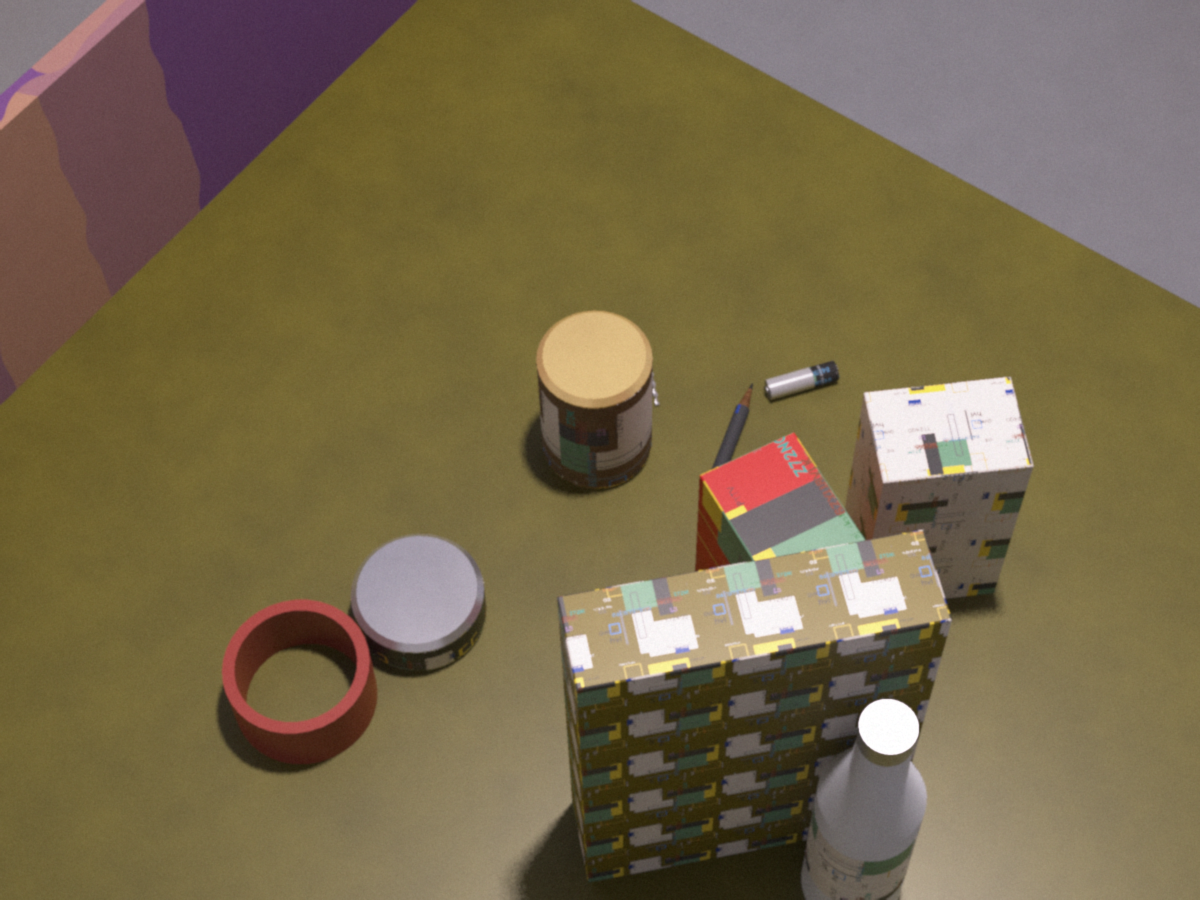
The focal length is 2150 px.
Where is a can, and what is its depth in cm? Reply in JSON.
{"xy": [419, 601], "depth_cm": 136.1}
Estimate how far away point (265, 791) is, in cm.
133.4
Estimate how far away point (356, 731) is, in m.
1.341
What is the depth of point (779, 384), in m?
1.465
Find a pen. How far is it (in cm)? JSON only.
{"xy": [734, 430], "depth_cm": 145.2}
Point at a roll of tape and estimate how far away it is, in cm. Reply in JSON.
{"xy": [282, 635], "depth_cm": 136.8}
